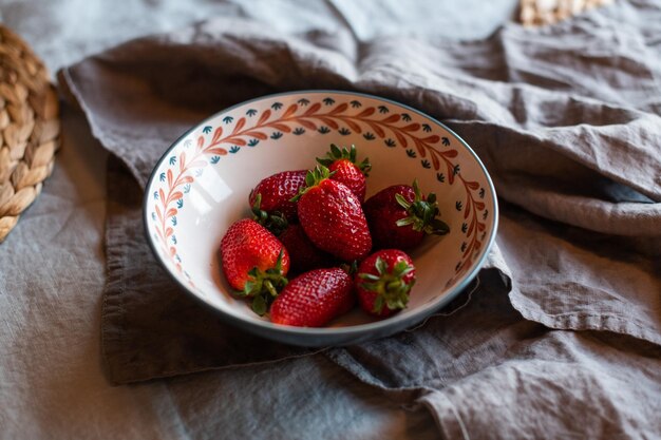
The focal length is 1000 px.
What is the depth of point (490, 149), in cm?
54.8
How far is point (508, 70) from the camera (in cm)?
61.8
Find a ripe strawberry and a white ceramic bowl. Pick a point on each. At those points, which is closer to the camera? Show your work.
Ripe strawberry: pixel (253, 263), depth ≈ 46.5 cm
White ceramic bowl: pixel (293, 145), depth ≈ 54.2 cm
Compare the depths: 46.5 < 54.2
Closer to the camera: ripe strawberry
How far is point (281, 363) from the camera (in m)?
0.466
